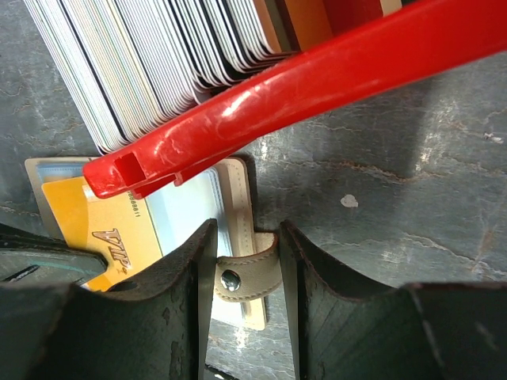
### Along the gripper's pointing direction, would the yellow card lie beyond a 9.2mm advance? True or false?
True.

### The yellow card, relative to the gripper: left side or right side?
Left.

